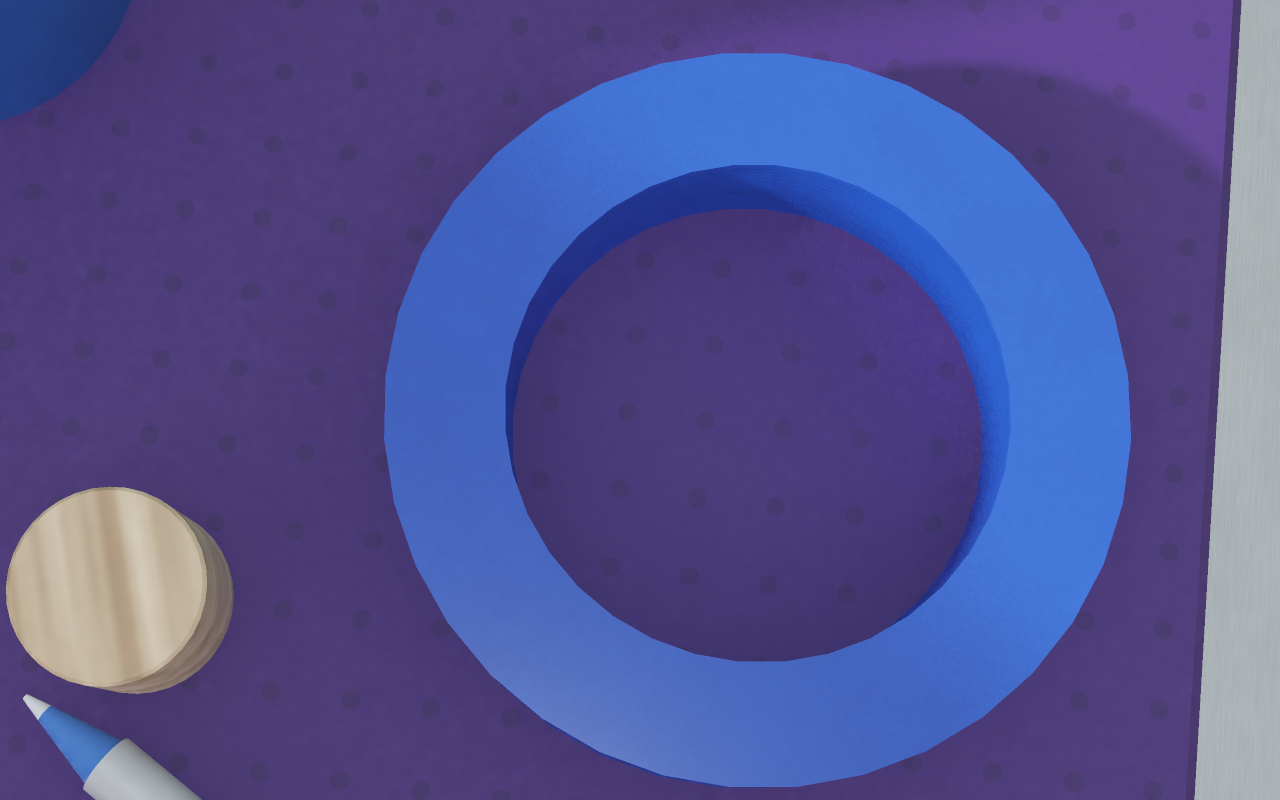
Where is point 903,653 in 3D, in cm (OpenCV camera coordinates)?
(3.9, 3.7, 29.7)

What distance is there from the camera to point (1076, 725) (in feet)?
1.048

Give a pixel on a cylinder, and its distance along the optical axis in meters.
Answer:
(119, 591), 0.299 meters

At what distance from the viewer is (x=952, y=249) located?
30.9cm

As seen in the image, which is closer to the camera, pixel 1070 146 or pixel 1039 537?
pixel 1039 537

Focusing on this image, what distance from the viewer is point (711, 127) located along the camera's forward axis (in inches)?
12.29

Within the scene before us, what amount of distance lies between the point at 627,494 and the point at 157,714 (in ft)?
0.267

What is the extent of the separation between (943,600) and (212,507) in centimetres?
11.6

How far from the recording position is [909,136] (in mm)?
312

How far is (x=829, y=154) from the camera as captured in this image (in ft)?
1.022

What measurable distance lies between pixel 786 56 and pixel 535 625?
9.6 cm

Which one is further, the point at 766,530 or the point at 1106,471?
the point at 766,530

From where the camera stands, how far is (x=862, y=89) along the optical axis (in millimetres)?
314

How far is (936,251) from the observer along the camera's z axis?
1.027 ft

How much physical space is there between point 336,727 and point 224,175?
3.64 inches

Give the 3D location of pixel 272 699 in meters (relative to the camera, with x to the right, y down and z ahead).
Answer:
(-0.058, 0.047, 0.318)

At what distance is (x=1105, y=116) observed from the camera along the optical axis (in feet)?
1.111

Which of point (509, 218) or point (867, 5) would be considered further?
point (867, 5)
